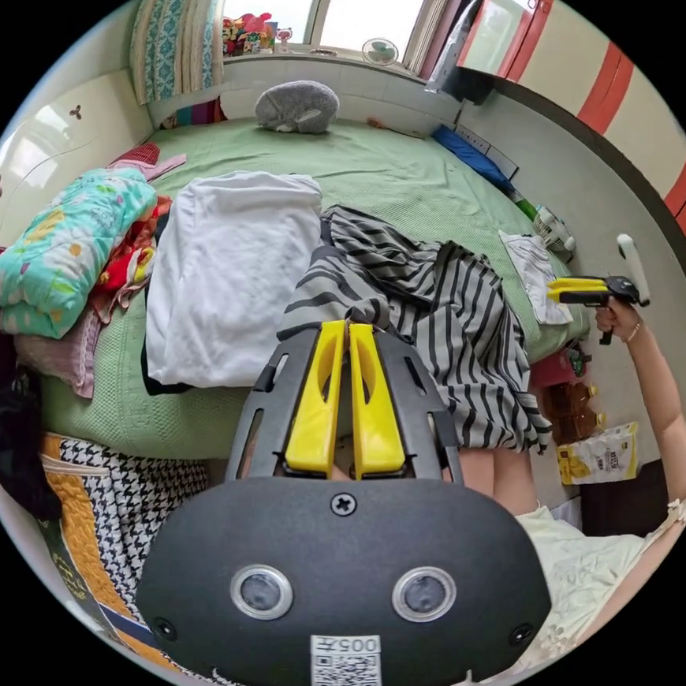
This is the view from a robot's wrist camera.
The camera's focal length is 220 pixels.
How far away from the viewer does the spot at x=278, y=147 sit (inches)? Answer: 31.1 inches
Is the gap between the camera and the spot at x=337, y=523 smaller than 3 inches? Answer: yep
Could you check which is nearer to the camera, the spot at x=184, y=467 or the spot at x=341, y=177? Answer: the spot at x=184, y=467
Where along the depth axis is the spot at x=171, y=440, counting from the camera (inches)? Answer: 13.1 inches
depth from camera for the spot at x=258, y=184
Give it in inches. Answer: 14.0 inches
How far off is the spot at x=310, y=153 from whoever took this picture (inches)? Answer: 31.6 inches
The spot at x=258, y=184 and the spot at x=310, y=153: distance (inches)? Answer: 28.5 inches
